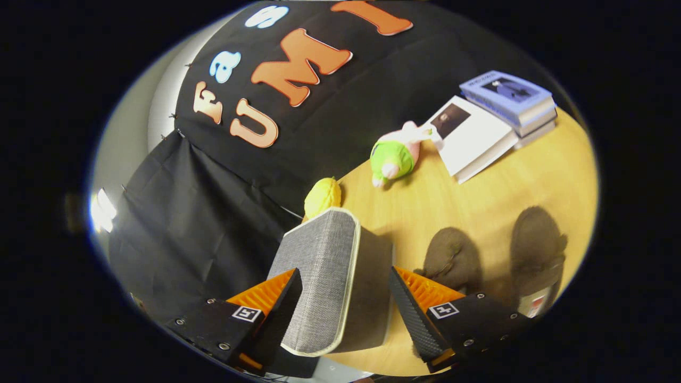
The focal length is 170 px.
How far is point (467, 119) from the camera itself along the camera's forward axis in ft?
0.933

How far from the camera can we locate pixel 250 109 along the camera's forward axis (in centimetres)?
65.9

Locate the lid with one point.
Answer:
(324, 276)

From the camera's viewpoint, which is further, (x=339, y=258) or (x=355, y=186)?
(x=355, y=186)

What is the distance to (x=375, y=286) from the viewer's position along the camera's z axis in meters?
0.251

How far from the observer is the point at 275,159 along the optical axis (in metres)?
0.920

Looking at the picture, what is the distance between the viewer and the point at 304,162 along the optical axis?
2.924 feet

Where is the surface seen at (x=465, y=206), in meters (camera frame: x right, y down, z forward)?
(0.222, 0.016, 0.267)

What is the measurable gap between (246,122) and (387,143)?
773mm

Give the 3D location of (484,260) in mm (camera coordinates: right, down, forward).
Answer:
(205, 104, 178)

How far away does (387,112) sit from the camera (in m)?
0.578

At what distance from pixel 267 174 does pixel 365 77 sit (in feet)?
2.846

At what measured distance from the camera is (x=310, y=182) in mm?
1012

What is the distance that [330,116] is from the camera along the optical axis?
0.643m

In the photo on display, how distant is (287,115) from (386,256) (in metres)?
0.741

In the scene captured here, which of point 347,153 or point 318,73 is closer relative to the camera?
point 318,73

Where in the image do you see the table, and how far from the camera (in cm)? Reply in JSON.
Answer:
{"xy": [479, 197], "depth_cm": 25.2}

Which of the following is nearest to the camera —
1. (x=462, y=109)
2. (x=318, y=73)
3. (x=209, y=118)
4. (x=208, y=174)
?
(x=462, y=109)

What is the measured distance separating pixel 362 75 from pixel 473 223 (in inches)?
24.41
